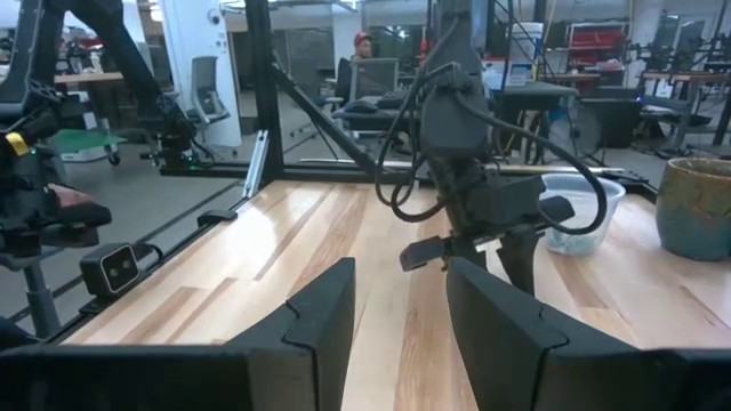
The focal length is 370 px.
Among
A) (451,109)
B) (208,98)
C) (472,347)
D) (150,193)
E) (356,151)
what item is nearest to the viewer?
(472,347)

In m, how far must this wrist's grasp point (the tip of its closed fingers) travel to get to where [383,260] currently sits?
0.379

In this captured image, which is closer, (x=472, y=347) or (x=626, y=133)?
(x=472, y=347)

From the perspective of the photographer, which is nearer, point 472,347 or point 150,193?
point 472,347

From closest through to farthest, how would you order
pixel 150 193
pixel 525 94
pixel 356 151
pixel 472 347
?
pixel 472 347 → pixel 356 151 → pixel 525 94 → pixel 150 193

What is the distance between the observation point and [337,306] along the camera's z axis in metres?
0.074

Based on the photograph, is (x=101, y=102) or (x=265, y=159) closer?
(x=265, y=159)

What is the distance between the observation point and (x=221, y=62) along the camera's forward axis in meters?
3.669

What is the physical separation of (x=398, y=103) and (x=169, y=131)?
0.843 metres

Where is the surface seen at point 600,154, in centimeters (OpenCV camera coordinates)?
(214.8, -48.0, 337.4)

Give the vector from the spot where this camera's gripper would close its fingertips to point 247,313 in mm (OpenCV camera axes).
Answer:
(-134, 93, 278)

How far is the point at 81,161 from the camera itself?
422.3cm

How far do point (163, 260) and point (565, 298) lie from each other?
1.635ft

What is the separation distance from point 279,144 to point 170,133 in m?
0.257

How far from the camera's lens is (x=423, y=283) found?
435 mm

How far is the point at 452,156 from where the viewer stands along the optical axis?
333 mm

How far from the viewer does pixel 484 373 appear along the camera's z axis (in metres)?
0.081

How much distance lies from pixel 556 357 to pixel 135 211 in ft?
11.041

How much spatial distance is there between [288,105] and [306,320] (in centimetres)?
81.5

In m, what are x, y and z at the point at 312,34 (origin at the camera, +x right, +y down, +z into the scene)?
(-0.559, -1.811, 3.889)

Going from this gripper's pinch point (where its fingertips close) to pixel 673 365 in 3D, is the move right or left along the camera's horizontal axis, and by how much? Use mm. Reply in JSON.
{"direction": "right", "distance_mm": 20}

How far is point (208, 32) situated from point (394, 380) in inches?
158.79

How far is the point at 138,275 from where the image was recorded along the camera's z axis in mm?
448

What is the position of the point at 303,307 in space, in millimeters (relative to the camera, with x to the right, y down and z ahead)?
(-12, 20, 72)

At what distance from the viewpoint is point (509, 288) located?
0.084 m

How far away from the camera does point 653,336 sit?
0.347 meters

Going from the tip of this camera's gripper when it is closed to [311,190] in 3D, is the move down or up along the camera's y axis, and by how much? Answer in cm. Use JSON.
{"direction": "up", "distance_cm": 5.3}
